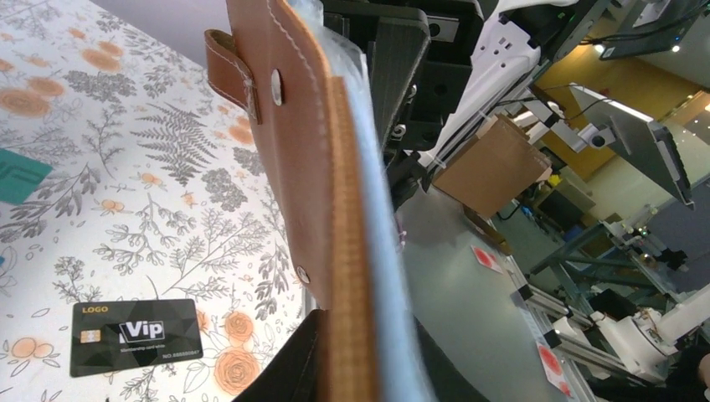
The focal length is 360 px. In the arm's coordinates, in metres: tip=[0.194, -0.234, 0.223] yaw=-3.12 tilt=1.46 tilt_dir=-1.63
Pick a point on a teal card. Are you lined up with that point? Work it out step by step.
Teal card: at (17, 174)
Going straight down, the gripper lands: below the picture
Gap right in the picture ≈ -0.197 m
Gap up in the picture ≈ 0.195 m
Picture right, in the arm's axes = (cos(yaw), sin(yaw)) = (cos(-3.12), sin(-3.12)) = (-1.000, -0.022)
Picture up, in the arm's axes = (-sin(yaw), cos(yaw)) = (0.022, -1.000)
Move = gap right × picture right + gap up × picture up = -0.197 × (-1.000, -0.022) + 0.195 × (0.022, -1.000) = (0.201, -0.191) m
Target = tip + move = (0.194, -0.234) + (0.201, -0.191) = (0.395, -0.425) m
Length of the move = √(0.201² + (-0.191)²) = 0.277 m
Lined up (within 0.02 m)? 0.277 ≥ 0.02, so no
